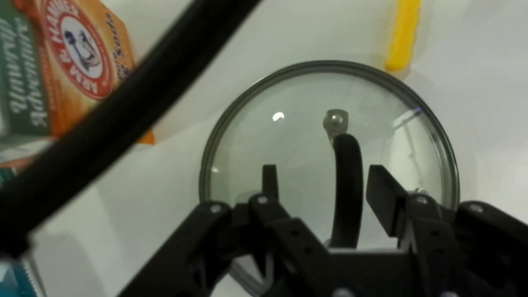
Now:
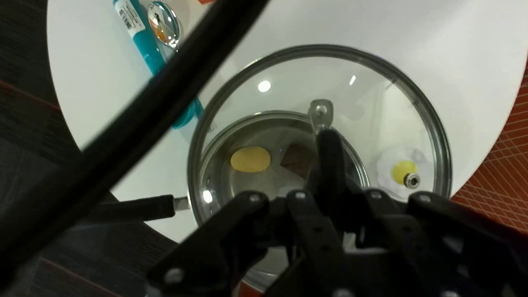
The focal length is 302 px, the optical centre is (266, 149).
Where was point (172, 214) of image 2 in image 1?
out of view
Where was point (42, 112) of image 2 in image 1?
out of view
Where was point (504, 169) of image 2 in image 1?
out of view
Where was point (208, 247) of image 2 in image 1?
on the gripper
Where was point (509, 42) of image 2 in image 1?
out of view
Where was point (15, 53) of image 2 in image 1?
out of view
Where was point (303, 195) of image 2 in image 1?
on the gripper
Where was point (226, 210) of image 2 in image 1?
on the gripper
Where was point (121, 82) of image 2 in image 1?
out of view
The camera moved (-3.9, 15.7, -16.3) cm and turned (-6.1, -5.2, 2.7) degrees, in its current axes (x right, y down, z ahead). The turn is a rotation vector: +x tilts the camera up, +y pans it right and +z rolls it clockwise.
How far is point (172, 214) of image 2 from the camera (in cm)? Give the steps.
In image 1: out of view, so can't triangulate
Depth ≈ 31.2 cm
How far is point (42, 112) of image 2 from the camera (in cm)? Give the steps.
In image 1: out of view, so can't triangulate
Depth ≈ 120.1 cm
